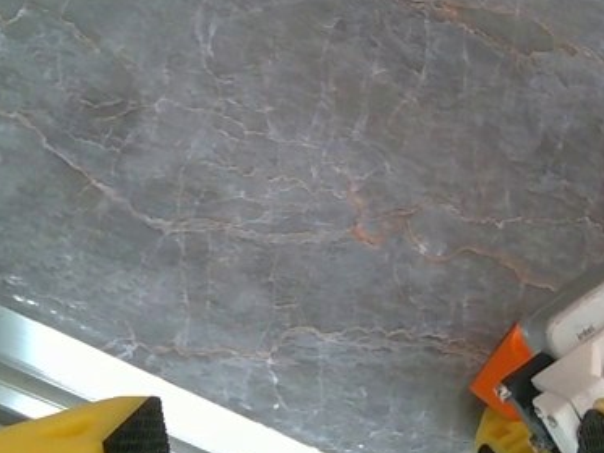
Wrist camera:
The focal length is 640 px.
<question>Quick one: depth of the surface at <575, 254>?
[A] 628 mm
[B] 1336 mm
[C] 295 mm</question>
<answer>C</answer>
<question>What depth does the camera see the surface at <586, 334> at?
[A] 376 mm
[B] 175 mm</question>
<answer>B</answer>
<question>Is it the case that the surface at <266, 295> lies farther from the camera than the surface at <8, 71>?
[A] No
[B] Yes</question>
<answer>B</answer>
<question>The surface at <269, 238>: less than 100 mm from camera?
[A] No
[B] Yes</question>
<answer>A</answer>
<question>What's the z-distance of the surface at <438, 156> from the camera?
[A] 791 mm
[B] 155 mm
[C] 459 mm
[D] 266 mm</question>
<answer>D</answer>
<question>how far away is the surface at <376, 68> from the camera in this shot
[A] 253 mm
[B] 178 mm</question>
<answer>A</answer>
